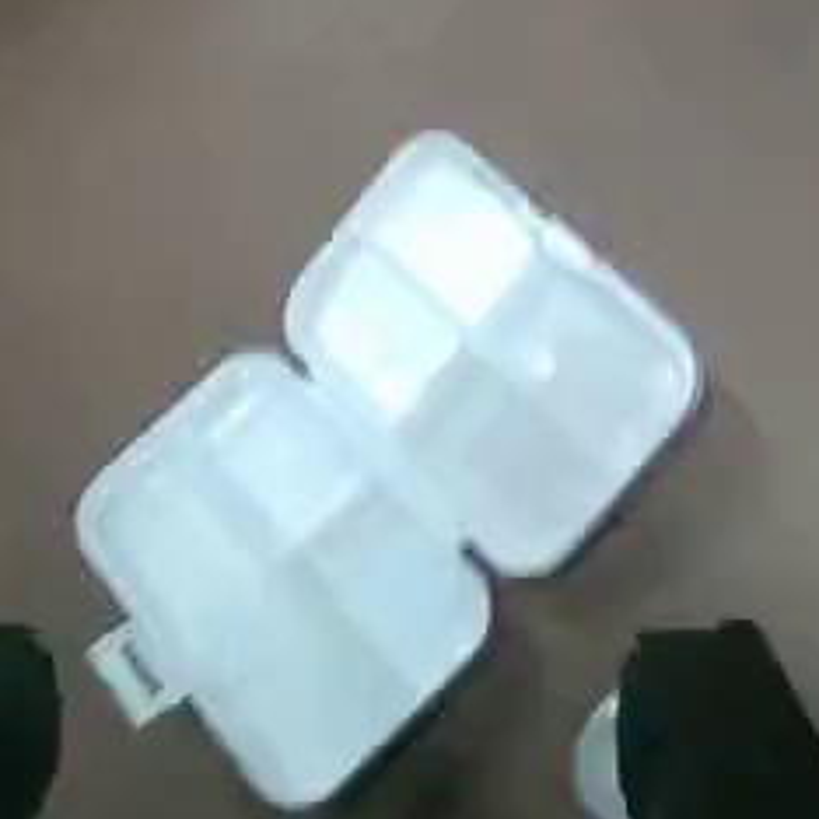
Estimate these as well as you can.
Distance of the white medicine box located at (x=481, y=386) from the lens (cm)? 35.2
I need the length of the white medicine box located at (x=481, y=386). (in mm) 162
